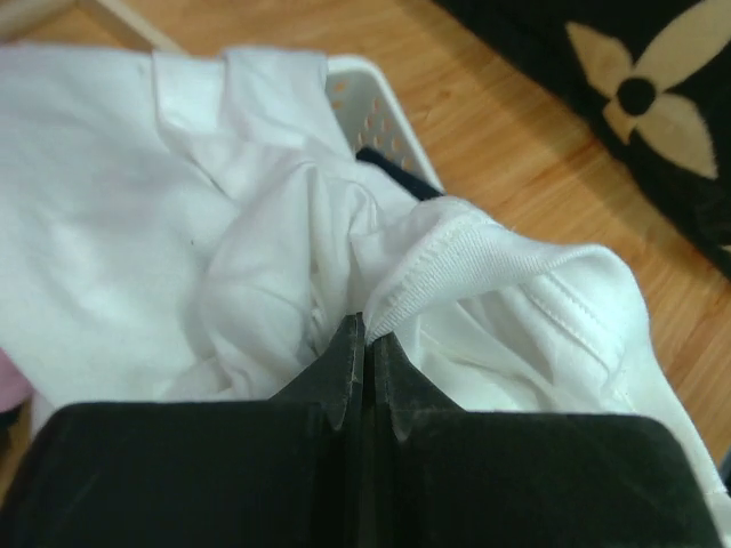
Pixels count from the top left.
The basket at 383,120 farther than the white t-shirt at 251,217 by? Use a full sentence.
The additional distance from the camera to the basket at 383,120, beyond the white t-shirt at 251,217, is 4.2 inches.
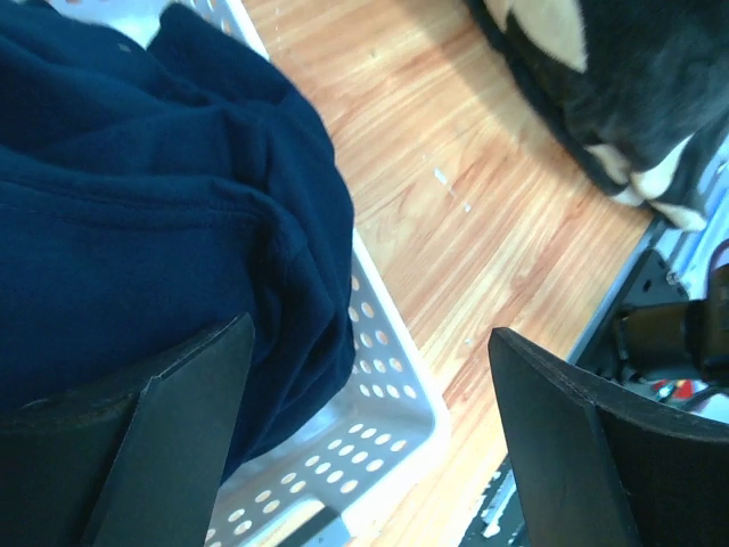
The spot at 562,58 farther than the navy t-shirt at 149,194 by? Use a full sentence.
The additional distance from the camera to the spot at 562,58, beyond the navy t-shirt at 149,194, is 7.8 inches.
